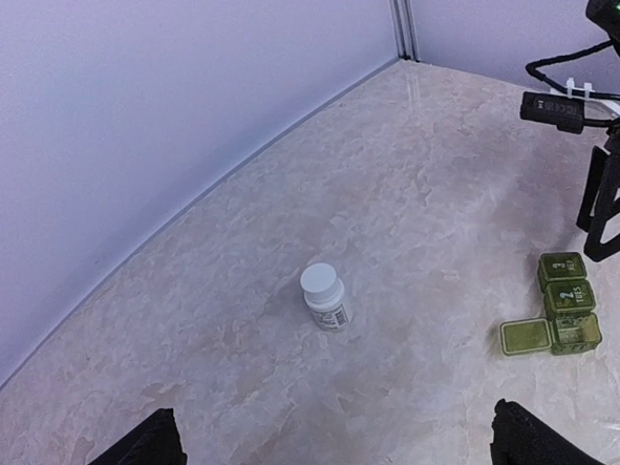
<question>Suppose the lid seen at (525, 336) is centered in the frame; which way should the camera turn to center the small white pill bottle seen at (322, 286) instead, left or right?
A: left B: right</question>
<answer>A: left</answer>
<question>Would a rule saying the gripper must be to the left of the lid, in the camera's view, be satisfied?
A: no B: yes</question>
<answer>B: yes</answer>
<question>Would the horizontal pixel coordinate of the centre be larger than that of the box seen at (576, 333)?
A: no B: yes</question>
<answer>A: no</answer>
